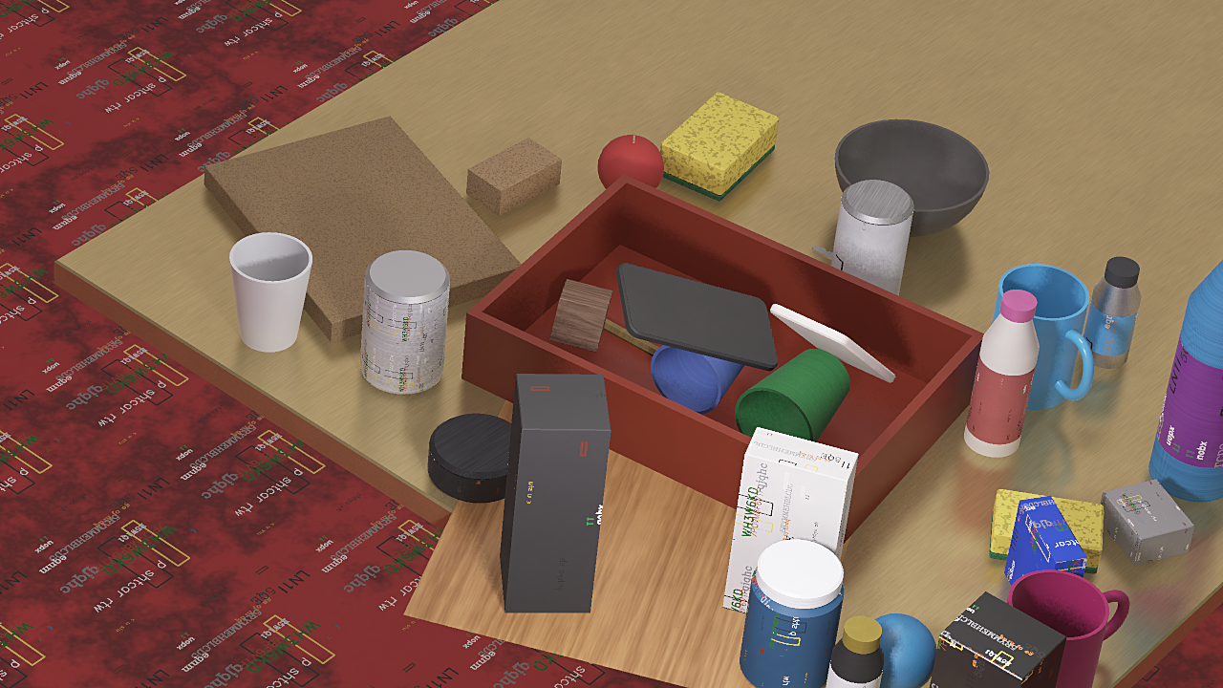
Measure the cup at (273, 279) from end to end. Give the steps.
Real size ≈ 10.5 cm
Edge pixels: (267, 232), (283, 349)
Size in the image = √((283 − 267)² + (349 − 232)²) = 118 px
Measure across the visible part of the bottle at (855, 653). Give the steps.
Real size ≈ 4.1 cm
Edge pixels: (833, 649), (884, 658)
Size in the image = √((884 − 833)² + (658 − 649)²) = 52 px
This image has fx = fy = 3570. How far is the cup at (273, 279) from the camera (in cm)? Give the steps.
Distance from the camera = focal length × real size / size in the image = 3570 × 10.5 / 118 = 317.7 cm
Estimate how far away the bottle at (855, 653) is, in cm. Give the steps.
Distance from the camera = focal length × real size / size in the image = 3570 × 4.1 / 52 = 281.5 cm
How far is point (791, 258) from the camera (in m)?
3.223
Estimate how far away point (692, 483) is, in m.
3.073
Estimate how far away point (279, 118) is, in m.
4.765
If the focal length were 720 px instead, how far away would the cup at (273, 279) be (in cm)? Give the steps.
Distance from the camera = focal length × real size / size in the image = 720 × 10.5 / 118 = 64.1 cm
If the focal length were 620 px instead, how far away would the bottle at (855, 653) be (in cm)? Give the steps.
Distance from the camera = focal length × real size / size in the image = 620 × 4.1 / 52 = 48.9 cm
